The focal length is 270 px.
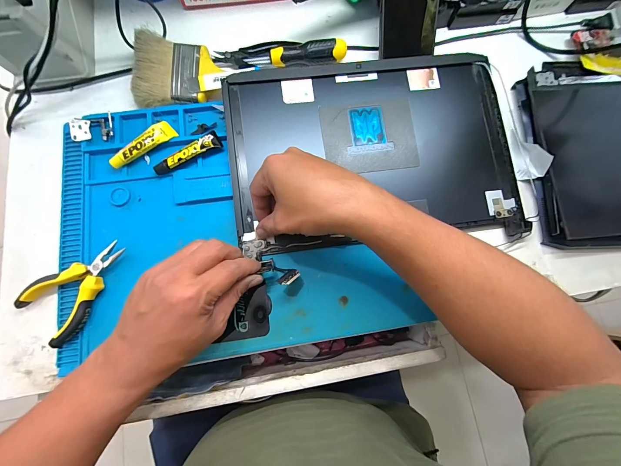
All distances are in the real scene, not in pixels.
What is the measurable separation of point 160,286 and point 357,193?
0.582 ft

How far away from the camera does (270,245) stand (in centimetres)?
33.2

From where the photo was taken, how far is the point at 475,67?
38.0cm

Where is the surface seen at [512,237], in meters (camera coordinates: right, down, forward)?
(0.256, 0.006, 0.346)

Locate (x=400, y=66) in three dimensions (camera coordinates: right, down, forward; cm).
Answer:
(12.2, -22.5, 37.1)

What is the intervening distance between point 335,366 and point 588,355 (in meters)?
0.233

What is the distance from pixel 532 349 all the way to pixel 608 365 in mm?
50

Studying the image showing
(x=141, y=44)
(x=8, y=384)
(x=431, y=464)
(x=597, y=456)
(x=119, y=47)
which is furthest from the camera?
(x=119, y=47)

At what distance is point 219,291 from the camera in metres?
0.241

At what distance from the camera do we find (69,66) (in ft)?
1.111

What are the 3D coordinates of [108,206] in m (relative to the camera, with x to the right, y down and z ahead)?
(-0.243, -0.032, 0.330)

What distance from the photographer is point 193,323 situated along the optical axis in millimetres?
223

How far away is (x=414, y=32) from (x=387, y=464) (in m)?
0.485

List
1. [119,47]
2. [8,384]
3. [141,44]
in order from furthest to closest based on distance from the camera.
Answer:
[119,47]
[141,44]
[8,384]

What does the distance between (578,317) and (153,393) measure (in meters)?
0.432

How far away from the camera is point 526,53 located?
414mm

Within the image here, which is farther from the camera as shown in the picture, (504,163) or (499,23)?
(499,23)

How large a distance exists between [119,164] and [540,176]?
0.532 metres

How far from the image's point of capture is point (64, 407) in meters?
0.215

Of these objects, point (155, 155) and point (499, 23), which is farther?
point (499, 23)

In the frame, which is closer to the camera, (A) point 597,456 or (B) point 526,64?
(A) point 597,456

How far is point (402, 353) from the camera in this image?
1.134 feet

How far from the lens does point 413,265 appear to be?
0.755 feet
